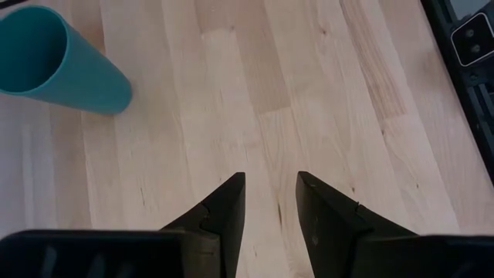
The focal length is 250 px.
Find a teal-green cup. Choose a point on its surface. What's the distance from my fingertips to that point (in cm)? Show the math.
Where the fingertips would meet: pixel (272, 185), depth ≈ 11.0 cm
Teal-green cup: pixel (52, 49), depth ≈ 27.0 cm
Ahead = object depth - fingertip depth = 27.0 - 11.0 = 16.0 cm
Right of the fingertips ≈ -22.6 cm
Down from the fingertips ≈ -12.0 cm
Distance = √(ahead² + right² + down²) = √(16.0² + (-22.6)² + (-12.0)²) = 30.2 cm
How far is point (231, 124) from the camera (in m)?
0.314
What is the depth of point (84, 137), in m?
0.337
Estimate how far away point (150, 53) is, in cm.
34.6
